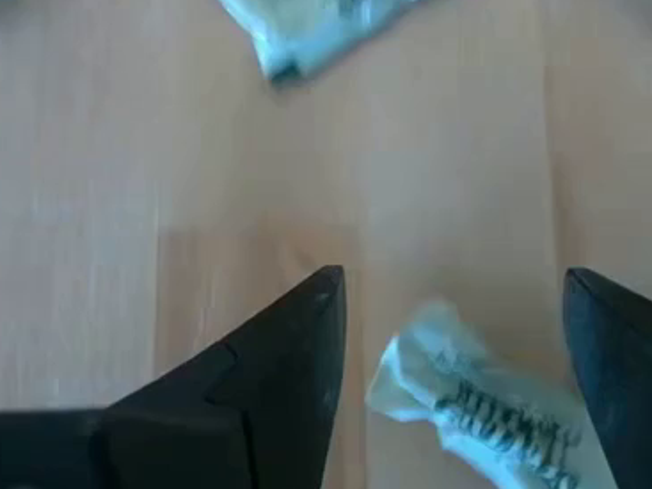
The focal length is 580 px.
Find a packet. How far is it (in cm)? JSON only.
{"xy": [512, 424], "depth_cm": 11.4}
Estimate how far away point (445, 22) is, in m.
0.13
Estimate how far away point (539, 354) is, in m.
0.12
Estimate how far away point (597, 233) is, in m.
0.13
